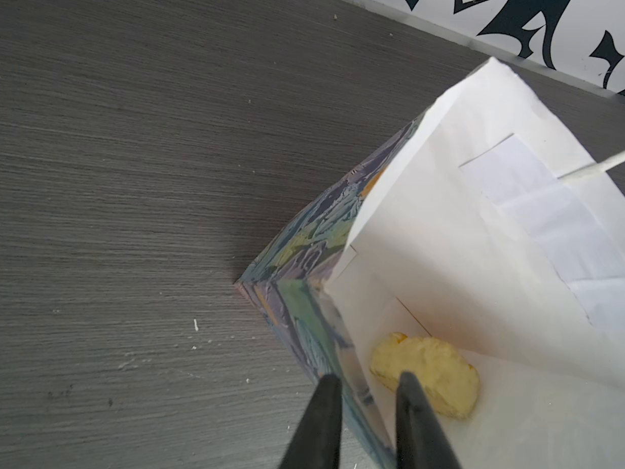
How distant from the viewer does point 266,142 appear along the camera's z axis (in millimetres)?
361

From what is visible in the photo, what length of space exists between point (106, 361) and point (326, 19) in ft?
1.31

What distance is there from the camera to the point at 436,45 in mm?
450

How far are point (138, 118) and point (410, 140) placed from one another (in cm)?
29.2

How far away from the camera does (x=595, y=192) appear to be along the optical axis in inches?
5.47

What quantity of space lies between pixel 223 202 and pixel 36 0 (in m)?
0.23

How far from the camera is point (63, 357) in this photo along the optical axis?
295 mm

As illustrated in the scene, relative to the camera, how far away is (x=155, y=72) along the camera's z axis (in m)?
0.34

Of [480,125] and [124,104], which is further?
[124,104]

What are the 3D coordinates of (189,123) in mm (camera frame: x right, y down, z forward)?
(-116, -102, 340)

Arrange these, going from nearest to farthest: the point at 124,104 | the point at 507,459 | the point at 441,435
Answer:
the point at 441,435, the point at 507,459, the point at 124,104

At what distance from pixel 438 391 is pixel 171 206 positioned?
26.9 cm

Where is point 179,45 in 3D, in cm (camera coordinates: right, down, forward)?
(-13.1, -17.8, 34.7)

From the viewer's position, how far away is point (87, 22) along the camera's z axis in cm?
32.6

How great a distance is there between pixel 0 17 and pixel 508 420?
0.50 metres

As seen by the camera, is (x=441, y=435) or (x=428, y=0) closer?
(x=441, y=435)

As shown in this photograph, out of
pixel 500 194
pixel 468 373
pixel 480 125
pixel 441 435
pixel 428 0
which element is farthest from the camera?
pixel 428 0

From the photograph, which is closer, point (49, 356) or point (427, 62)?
point (49, 356)

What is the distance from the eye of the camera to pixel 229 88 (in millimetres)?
356

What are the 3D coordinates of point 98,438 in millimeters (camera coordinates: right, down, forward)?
(-160, 143, 295)

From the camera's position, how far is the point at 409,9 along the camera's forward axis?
42.4 cm

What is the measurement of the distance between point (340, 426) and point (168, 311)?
0.26 metres

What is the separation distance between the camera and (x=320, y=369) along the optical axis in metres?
0.15
